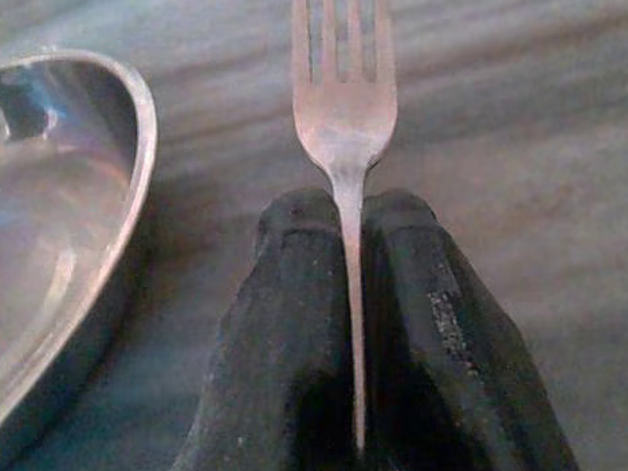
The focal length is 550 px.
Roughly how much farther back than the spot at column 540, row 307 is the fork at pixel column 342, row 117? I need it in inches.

1.3 inches

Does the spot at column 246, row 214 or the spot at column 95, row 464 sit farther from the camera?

The spot at column 246, row 214

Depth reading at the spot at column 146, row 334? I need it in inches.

4.7 inches

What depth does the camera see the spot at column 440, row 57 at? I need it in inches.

5.6 inches

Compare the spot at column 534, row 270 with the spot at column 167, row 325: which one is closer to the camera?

The spot at column 534, row 270

